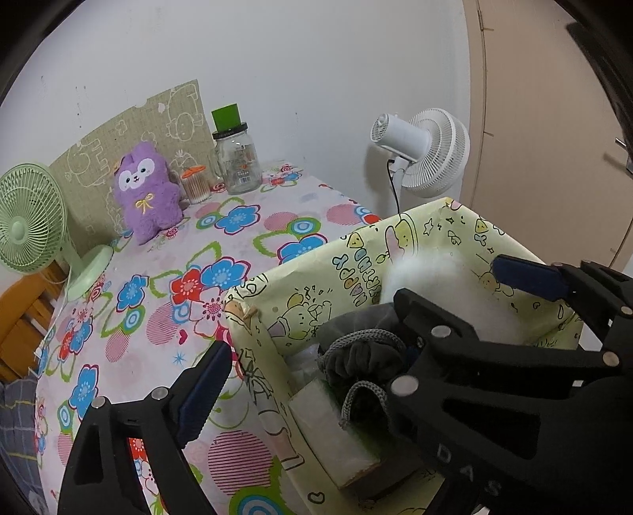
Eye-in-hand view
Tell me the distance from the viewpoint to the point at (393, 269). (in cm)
18.5 centimeters
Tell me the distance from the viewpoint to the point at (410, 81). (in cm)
59.0 centimeters
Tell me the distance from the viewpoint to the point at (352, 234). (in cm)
15.4 centimeters
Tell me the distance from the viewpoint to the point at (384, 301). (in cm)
19.1 centimeters
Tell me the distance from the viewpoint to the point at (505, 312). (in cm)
15.2 centimeters
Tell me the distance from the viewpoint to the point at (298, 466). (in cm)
6.9 centimeters
